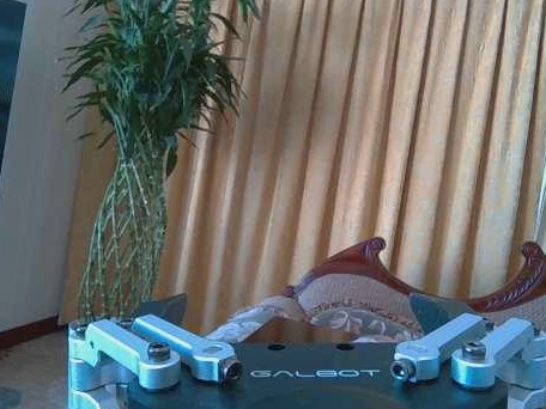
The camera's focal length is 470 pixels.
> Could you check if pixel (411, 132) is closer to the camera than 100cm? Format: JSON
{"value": false}
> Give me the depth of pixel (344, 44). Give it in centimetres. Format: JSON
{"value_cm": 243}
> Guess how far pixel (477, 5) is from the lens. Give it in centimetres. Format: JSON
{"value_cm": 227}
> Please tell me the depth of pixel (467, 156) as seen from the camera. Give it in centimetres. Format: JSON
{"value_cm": 225}
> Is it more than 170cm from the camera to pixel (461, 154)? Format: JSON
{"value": true}
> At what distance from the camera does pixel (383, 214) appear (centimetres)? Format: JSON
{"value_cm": 236}
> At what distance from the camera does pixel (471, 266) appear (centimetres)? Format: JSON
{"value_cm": 227}
